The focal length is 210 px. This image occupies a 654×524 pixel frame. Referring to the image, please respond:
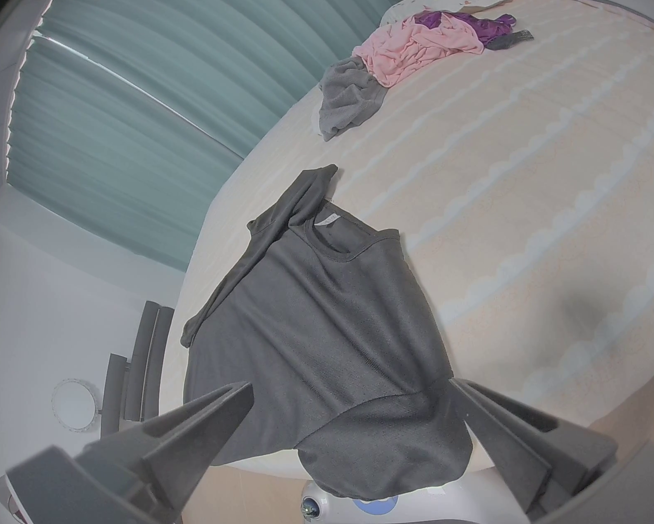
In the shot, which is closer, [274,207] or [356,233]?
[356,233]

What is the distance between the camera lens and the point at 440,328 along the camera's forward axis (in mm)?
142

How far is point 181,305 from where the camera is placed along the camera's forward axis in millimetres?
818

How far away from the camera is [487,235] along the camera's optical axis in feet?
0.47

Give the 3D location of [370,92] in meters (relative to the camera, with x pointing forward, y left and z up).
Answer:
(0.359, -0.078, 0.337)

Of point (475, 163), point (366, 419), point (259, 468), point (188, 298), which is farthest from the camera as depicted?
point (188, 298)

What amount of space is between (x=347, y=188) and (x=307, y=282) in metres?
0.15

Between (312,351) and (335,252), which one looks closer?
(312,351)

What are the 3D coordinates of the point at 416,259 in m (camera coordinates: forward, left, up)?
(0.181, -0.080, 0.003)

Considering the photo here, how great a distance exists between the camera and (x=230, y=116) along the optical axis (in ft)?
4.18

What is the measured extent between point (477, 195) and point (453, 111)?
0.15 m

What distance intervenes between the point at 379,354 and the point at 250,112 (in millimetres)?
1678

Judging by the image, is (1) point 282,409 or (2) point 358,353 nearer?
(2) point 358,353

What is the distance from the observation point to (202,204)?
1.80 meters

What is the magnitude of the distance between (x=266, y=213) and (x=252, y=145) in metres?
1.36

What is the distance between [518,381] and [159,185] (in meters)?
2.28

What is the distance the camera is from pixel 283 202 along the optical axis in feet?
1.31

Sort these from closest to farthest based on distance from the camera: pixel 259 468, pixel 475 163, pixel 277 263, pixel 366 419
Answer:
pixel 366 419
pixel 475 163
pixel 259 468
pixel 277 263

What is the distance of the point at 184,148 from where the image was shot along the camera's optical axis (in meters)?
1.38

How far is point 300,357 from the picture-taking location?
0.22 metres

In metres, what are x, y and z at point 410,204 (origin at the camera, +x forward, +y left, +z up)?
(0.211, -0.086, 0.061)

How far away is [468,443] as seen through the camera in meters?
0.09

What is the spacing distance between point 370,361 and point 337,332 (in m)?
0.05
